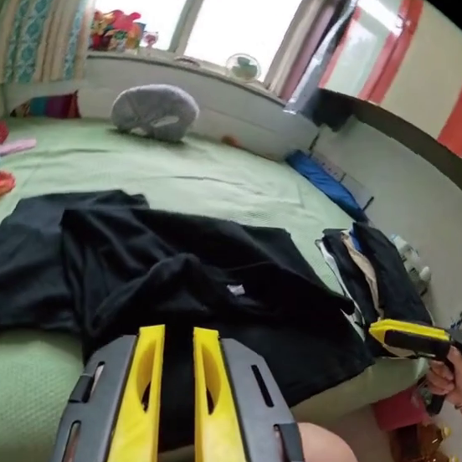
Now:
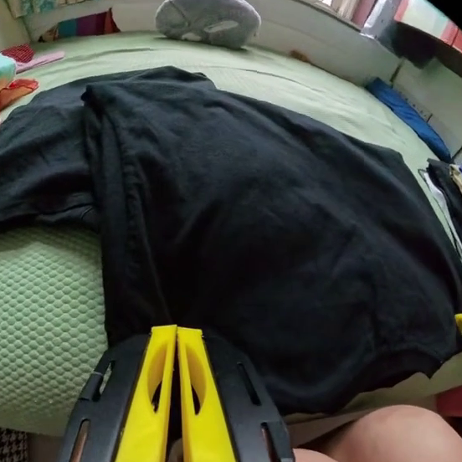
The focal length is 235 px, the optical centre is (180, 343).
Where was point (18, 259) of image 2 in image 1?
[26, 351]
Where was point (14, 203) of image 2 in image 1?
[21, 313]
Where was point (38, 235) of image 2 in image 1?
[38, 336]
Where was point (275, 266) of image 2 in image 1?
[186, 351]
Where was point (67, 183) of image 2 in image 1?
[57, 303]
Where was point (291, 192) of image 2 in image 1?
[197, 301]
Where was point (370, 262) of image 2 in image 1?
[253, 336]
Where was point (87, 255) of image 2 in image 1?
[74, 352]
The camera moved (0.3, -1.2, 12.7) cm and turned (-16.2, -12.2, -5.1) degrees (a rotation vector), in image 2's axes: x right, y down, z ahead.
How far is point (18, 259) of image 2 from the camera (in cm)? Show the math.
Same point in image 1: (26, 351)
Lens distortion: too large to triangulate
Depth by eye ≈ 16.6 cm
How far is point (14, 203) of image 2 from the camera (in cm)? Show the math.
Same point in image 1: (21, 313)
Lens distortion: too large to triangulate
Depth by eye ≈ 15.2 cm
